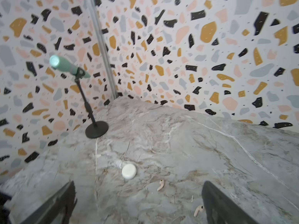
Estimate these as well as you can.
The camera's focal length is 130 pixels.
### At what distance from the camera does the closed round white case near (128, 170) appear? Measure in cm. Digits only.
43.3

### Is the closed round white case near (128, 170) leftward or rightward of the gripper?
left

